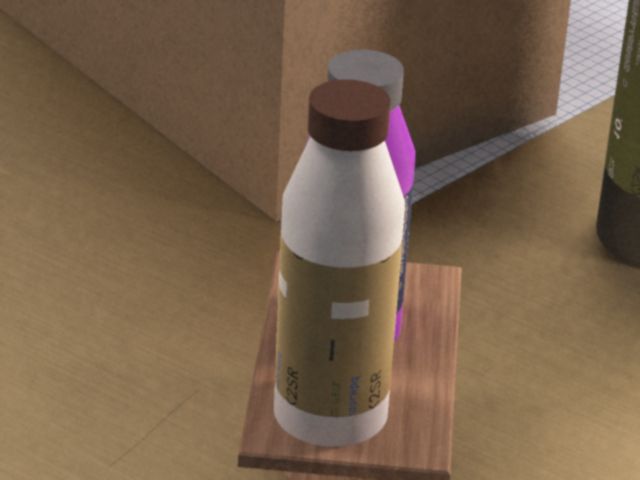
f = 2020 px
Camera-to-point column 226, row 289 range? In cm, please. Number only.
99.8
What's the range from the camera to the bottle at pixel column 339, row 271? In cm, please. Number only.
75.2
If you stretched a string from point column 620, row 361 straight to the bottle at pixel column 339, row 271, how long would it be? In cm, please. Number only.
25.6
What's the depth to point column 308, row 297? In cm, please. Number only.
76.3
